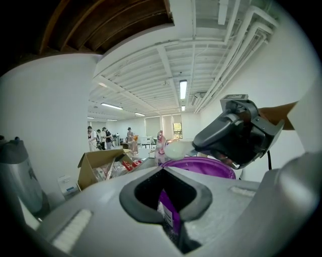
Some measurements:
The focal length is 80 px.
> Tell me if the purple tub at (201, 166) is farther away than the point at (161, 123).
no
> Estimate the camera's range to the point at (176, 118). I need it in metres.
approximately 4.399 m
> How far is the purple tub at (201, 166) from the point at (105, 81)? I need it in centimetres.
approximately 257.4 cm
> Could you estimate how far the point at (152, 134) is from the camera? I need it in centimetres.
approximately 444.4 cm
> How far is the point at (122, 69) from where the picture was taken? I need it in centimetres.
approximately 142.8 cm
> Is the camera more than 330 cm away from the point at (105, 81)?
no
